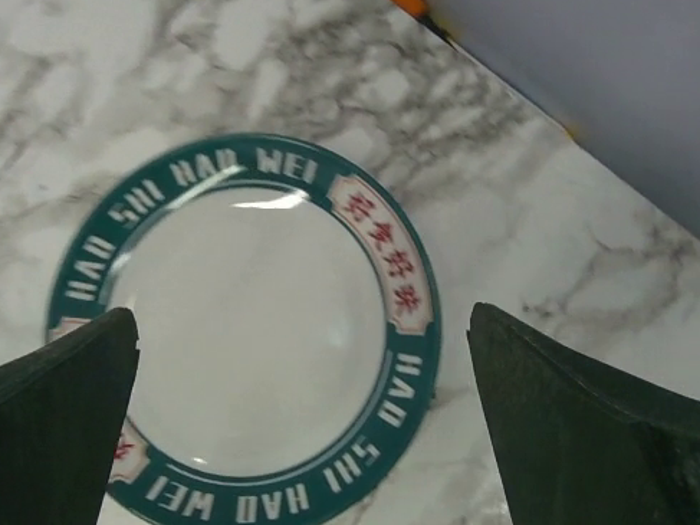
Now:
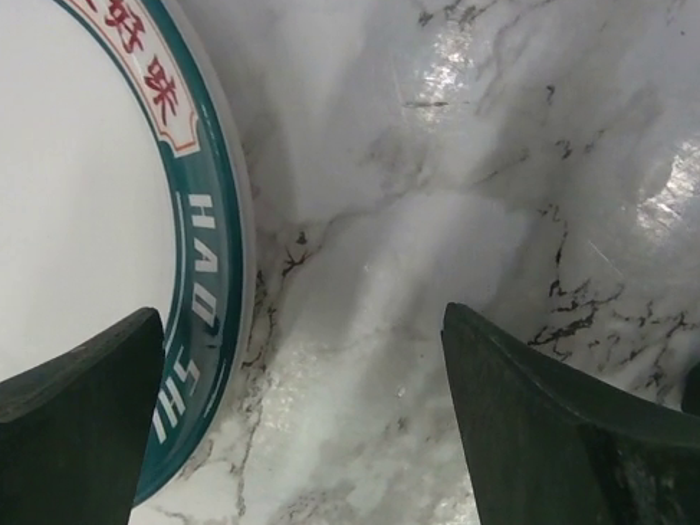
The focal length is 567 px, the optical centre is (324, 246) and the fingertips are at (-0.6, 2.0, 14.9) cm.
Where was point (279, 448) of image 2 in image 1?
[378, 524]
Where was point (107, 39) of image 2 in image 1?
[378, 265]
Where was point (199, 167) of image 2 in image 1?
[417, 342]
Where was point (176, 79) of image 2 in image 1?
[423, 299]
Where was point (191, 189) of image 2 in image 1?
[404, 351]
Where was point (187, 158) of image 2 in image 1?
[409, 336]
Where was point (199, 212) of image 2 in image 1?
[405, 364]
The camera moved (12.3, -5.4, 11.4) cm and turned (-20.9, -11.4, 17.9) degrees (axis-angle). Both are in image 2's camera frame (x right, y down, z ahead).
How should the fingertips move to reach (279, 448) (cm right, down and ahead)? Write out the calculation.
Same point in image 1: (378, 524)
Lens distortion: small
Without the rotation = (378, 524) rotated by (20.9, 11.4, -17.9) degrees = (533, 263)
Shift in x = 533 − 279 = 254 px
Pixels from centre = 533 − 324 = 209 px
Depth = (focal length × move right − pixels from centre × move ahead) ÷ shift = (567 × 12.3 − 209 × 11.4) ÷ 254 = (6974.1 − 2382.6) ÷ 254 = 4591.5 ÷ 254 = 18.1 cm
Right of the camera = (x − centre x) × depth ÷ focal length = (279 − 324) × 18.1 ÷ 567 = -1.4 cm
Down from the camera = (y − centre y) × depth ÷ focal length = (448 − 246) × 18.1 ÷ 567 = 6.4 cm
From the fingertips = (right, down, depth) − fingertips = (-1.4, 6.4, 18.1) − (-0.6, 2.0, 14.9) = (-0.8, 4.4, 3.2) cm
If I closed now, would that point be between the fingertips? no
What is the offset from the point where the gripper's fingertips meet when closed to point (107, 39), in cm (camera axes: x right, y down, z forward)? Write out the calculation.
Same point in image 1: (378, 265)
Lens distortion: small
Without the rotation = (378, 265) rotated by (20.9, 11.4, -17.9) degrees = (471, 11)
Shift in x = 471 − 107 = 364 px
Pixels from centre = 471 − 324 = 147 px
Depth = (focal length × move right − pixels from centre × move ahead) ÷ shift = (567 × 12.3 − 147 × 11.4) ÷ 364 = (6974.1 − 1675.8) ÷ 364 = 5298.3 ÷ 364 = 14.6 cm
Right of the camera = (x − centre x) × depth ÷ focal length = (107 − 324) × 14.6 ÷ 567 = -5.6 cm
Down from the camera = (y − centre y) × depth ÷ focal length = (39 − 246) × 14.6 ÷ 567 = -5.3 cm
From the fingertips = (right, down, depth) − fingertips = (-5.6, -5.3, 14.6) − (-0.6, 2.0, 14.9) = (-5.0, -7.3, -0.3) cm
If I closed now, would that point be between the fingertips? no
